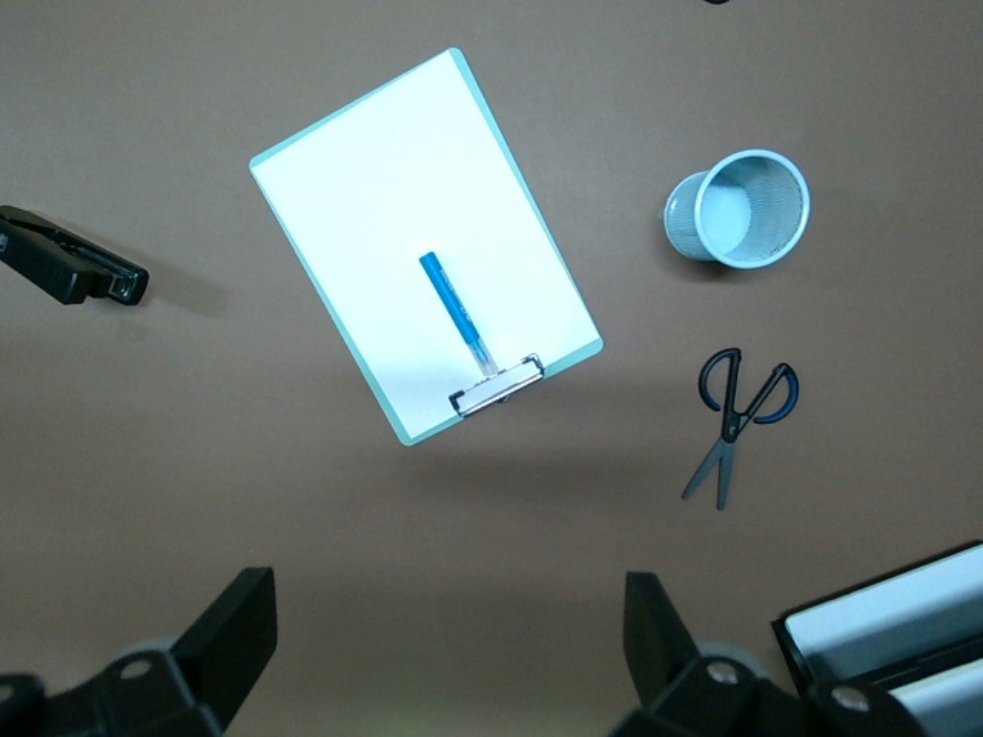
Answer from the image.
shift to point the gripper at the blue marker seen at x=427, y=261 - left by 4.8 cm; up by 11.6 cm
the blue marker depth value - 55.4 cm
